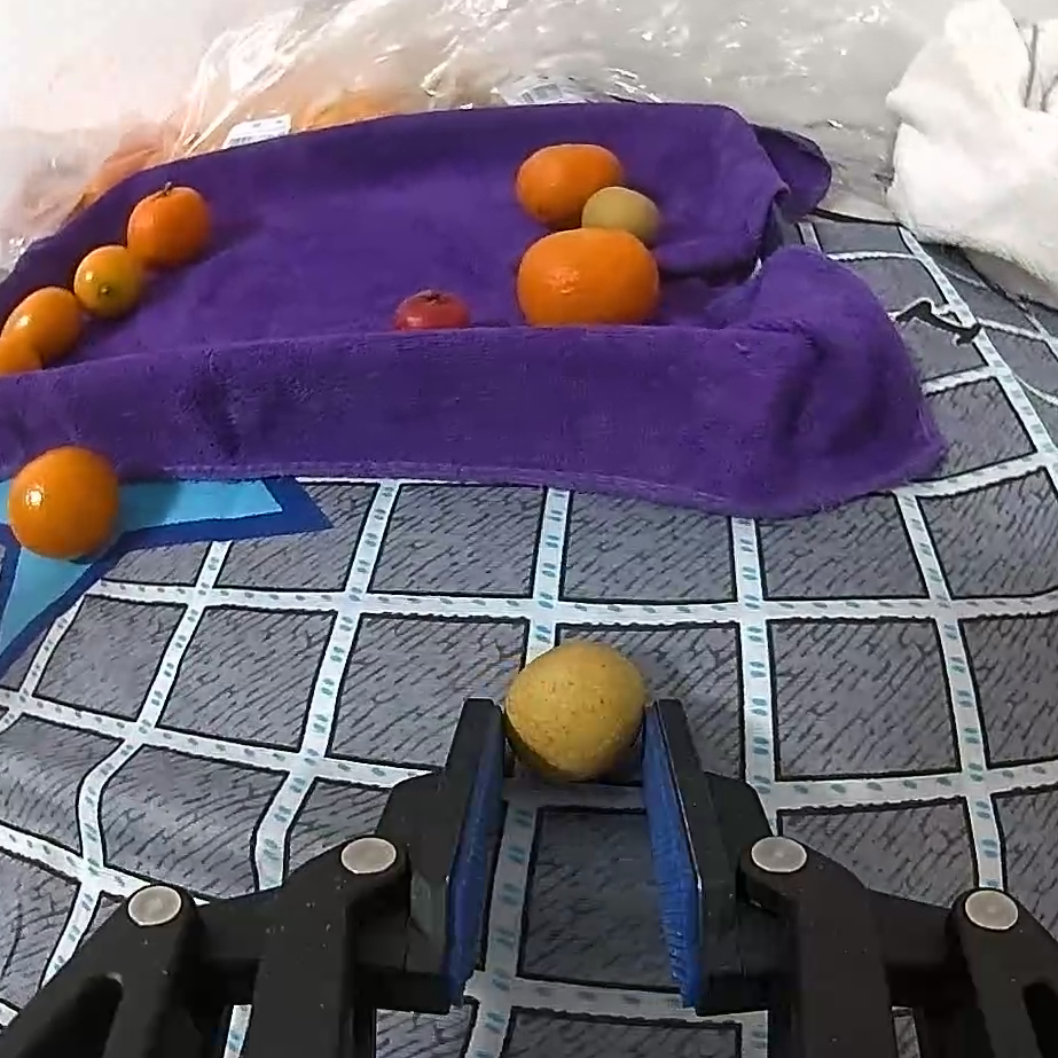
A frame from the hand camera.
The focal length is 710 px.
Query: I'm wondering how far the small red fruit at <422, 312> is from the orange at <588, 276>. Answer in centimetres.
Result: 4.7 cm
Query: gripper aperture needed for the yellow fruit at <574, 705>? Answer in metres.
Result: 0.024 m
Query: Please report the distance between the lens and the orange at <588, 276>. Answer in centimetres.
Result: 18.2 cm
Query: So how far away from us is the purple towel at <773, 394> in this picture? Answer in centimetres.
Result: 14.4 cm
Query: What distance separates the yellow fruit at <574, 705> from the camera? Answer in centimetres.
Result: 11.0 cm
